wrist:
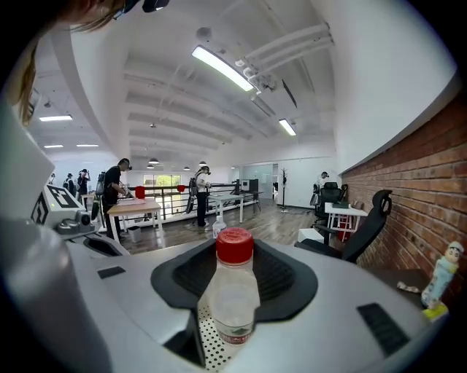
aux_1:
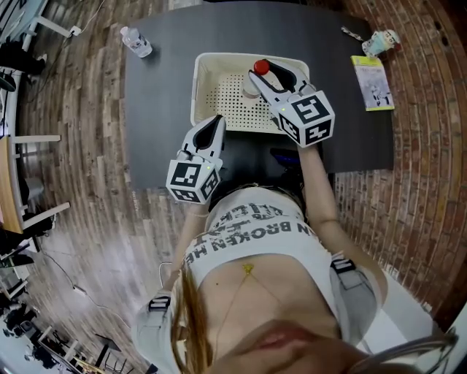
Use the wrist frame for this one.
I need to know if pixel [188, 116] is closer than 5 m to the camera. Yes.
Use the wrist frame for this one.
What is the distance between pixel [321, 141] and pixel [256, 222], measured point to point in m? 3.96 m.
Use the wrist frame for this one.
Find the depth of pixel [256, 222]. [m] 3.01 m.
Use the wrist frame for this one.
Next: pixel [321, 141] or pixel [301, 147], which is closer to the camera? Pixel [321, 141].
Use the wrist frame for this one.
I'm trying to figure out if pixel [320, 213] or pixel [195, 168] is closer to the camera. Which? Pixel [320, 213].
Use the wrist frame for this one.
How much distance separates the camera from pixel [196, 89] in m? 2.16 m.
